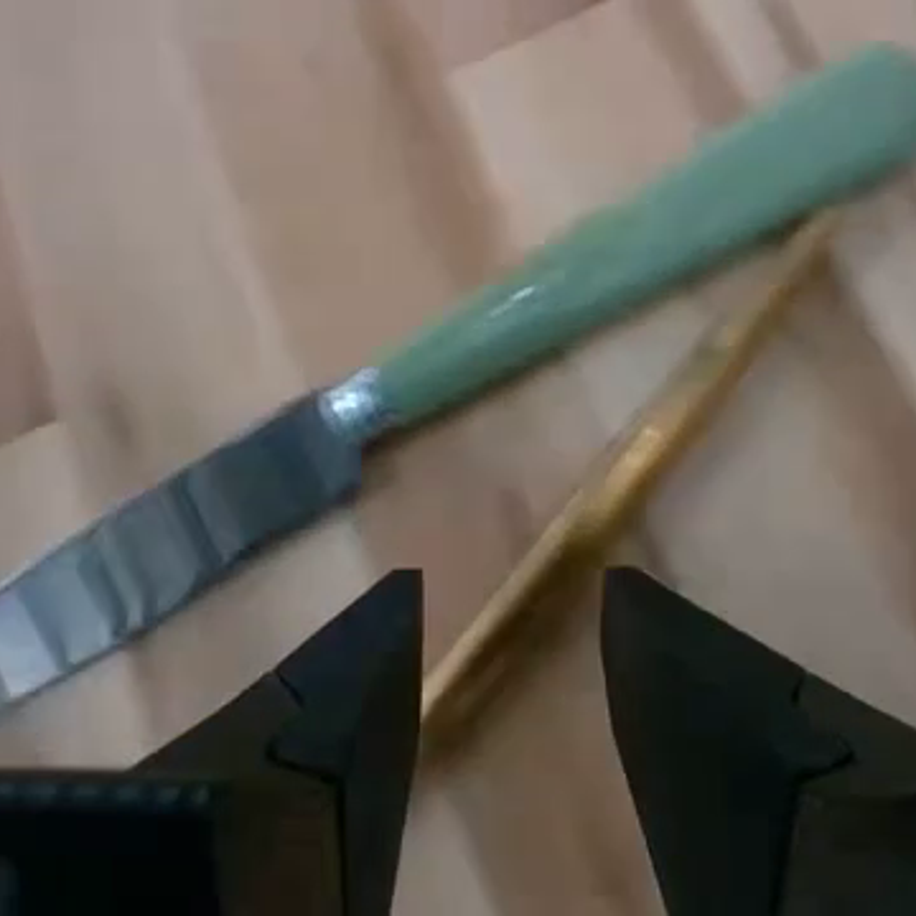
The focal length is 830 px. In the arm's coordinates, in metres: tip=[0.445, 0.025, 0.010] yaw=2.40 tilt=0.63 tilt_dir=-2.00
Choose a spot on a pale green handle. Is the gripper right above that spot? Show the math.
Pale green handle: pixel (647, 217)
Going straight down, the gripper lands at: (535, 616)
Offset right in the image ≈ 0.020 m
Offset up in the image ≈ 0.059 m
Image right, in the arm's axes = (cos(yaw), sin(yaw)) = (cos(2.40), sin(2.40)) = (-0.737, 0.675)
Image up, in the arm's axes = (-sin(yaw), cos(yaw)) = (-0.675, -0.737)
Move = offset right · image right + offset up · image up = 0.020 · (-0.737, 0.675) + 0.059 · (-0.675, -0.737) = (-0.055, -0.030) m
Goal = tip + move = (0.445, 0.025) + (-0.055, -0.030) = (0.390, -0.005) m
Length of the move = √((-0.055)² + (-0.030)²) = 0.063 m
Lined up (within 0.02 m)? 0.063 ≥ 0.02, so no
